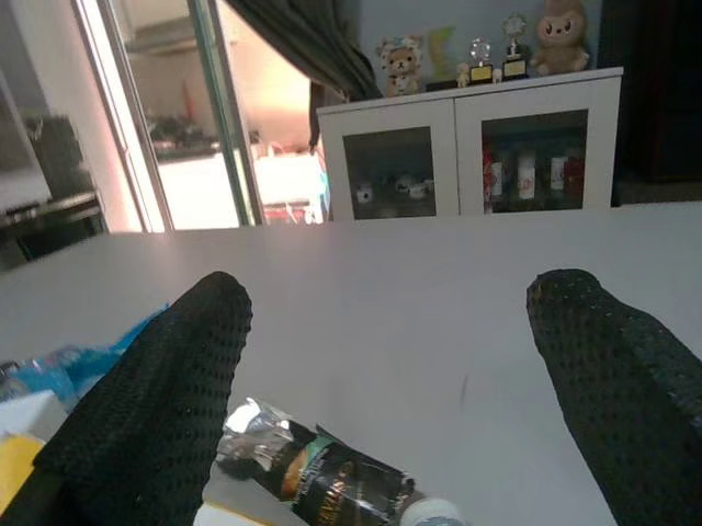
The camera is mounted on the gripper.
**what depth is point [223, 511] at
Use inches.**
8.6

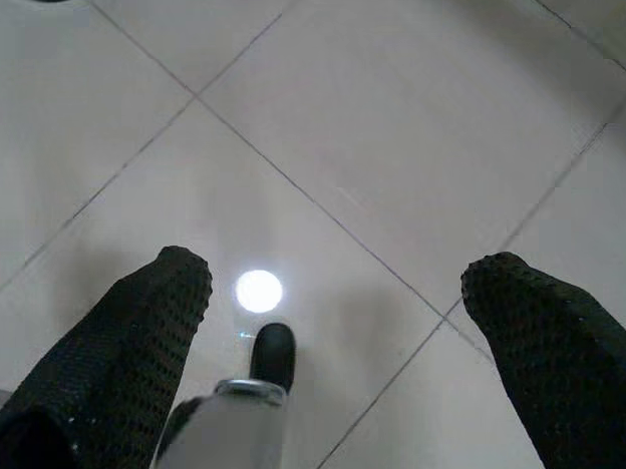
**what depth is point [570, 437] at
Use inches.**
2.7

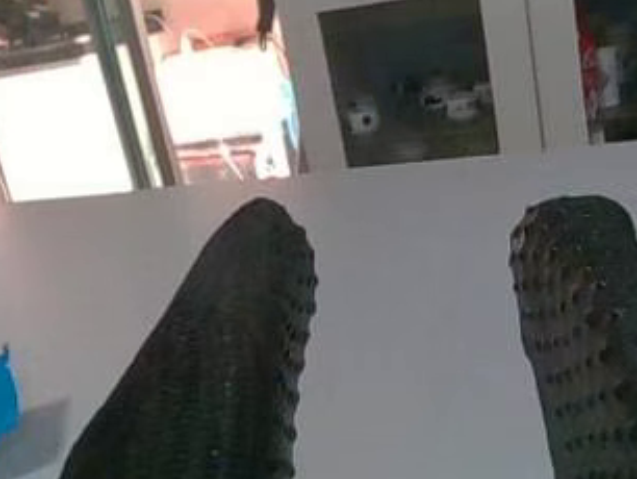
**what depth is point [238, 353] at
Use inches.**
2.8

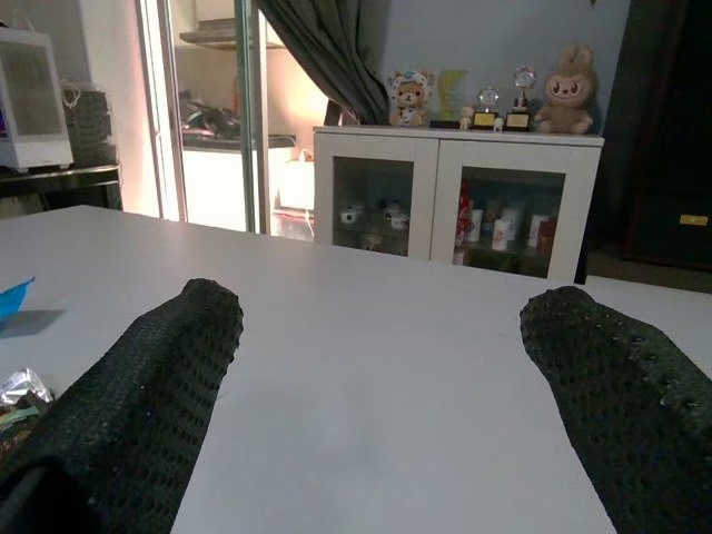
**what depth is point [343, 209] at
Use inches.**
48.9

